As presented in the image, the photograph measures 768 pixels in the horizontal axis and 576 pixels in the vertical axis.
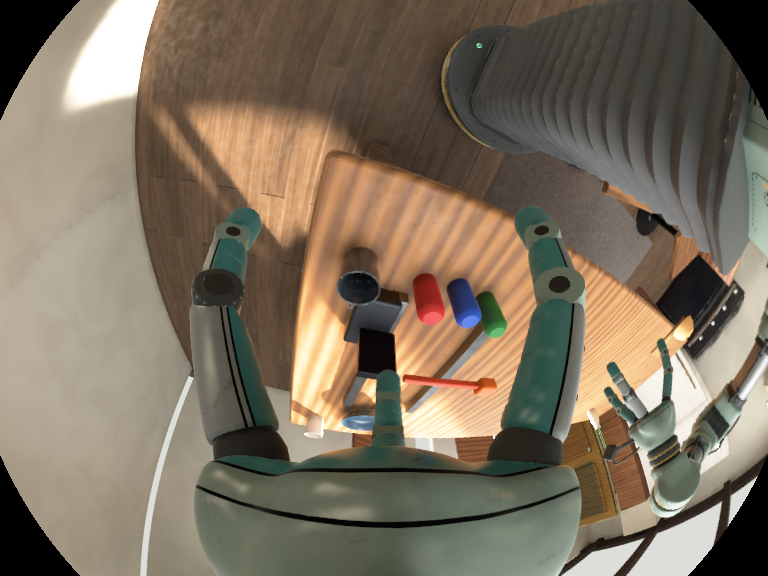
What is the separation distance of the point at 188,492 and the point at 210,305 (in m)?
2.800

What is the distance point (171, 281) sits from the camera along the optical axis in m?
1.487

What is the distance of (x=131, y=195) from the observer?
95.3cm

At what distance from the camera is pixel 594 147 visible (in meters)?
0.261

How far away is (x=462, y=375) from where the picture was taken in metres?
0.827

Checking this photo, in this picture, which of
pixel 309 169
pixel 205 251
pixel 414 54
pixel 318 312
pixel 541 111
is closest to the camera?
pixel 541 111

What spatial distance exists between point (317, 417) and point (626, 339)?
1.534 m

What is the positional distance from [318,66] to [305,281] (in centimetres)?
97.0

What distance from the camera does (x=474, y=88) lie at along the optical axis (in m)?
0.647

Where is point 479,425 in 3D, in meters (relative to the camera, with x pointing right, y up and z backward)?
(0.550, -0.792, -1.235)

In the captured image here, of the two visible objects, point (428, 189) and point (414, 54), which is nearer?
point (428, 189)

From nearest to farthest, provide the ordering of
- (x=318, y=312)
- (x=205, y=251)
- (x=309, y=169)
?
(x=318, y=312)
(x=309, y=169)
(x=205, y=251)

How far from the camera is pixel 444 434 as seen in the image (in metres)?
1.294

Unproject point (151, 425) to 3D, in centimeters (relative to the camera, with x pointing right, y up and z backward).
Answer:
(-217.4, -128.6, -138.3)

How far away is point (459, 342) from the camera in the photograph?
70.0 cm

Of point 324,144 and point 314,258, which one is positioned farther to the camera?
point 324,144

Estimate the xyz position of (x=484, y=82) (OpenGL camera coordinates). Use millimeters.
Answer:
(327, 670, -584)

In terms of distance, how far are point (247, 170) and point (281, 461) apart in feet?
4.498

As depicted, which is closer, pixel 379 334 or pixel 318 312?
pixel 379 334

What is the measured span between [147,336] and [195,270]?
825 mm

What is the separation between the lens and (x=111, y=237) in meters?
0.867

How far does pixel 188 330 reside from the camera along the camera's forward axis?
1859 mm

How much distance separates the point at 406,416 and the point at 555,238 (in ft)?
3.788
